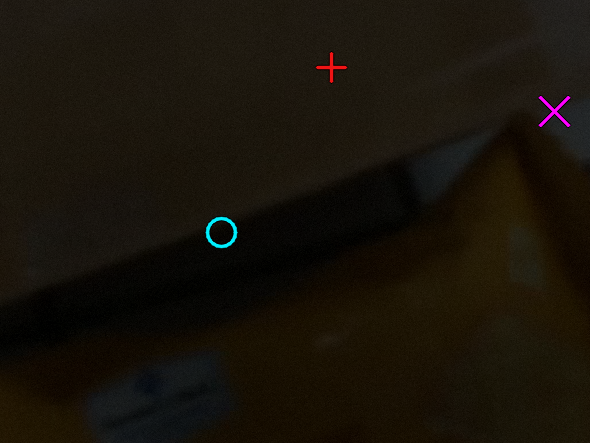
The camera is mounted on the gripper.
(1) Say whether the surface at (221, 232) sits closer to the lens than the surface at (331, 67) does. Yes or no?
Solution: no
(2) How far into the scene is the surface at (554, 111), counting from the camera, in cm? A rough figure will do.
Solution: about 18 centimeters
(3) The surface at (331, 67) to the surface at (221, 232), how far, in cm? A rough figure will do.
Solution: about 7 centimeters
